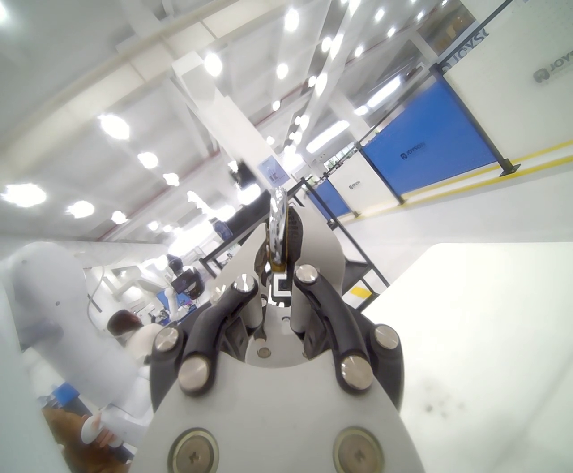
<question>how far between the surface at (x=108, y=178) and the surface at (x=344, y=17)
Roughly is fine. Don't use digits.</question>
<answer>five hundred thirteen centimetres</answer>
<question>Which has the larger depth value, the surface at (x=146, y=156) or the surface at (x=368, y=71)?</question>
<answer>the surface at (x=368, y=71)</answer>
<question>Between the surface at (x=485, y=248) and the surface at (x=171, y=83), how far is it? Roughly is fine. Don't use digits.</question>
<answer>three hundred ninety-seven centimetres</answer>
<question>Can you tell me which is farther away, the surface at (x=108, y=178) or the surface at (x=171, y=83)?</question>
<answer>the surface at (x=108, y=178)</answer>
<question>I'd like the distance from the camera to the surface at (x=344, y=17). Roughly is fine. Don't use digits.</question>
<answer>three hundred sixty-two centimetres</answer>
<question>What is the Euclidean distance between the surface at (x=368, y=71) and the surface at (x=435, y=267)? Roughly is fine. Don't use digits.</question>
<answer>six hundred forty-five centimetres</answer>
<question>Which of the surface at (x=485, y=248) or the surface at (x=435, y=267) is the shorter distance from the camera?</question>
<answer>the surface at (x=485, y=248)</answer>
